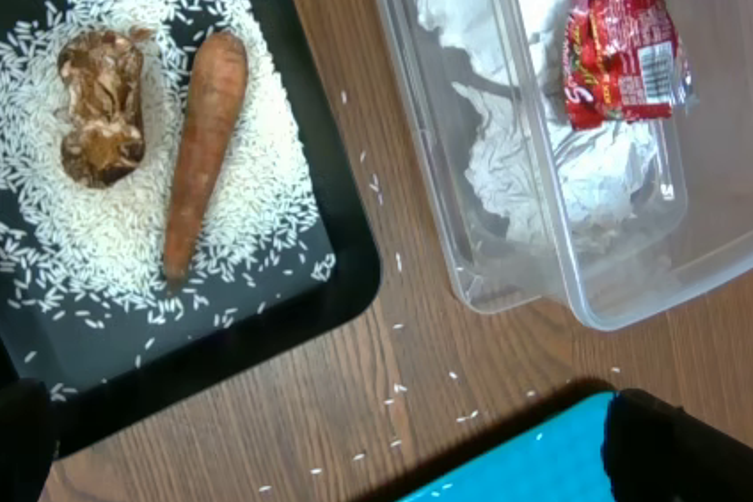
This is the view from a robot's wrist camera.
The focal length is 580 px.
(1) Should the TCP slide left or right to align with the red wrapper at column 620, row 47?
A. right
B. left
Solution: A.
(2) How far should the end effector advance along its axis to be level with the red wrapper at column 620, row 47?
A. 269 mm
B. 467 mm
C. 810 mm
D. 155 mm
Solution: A.
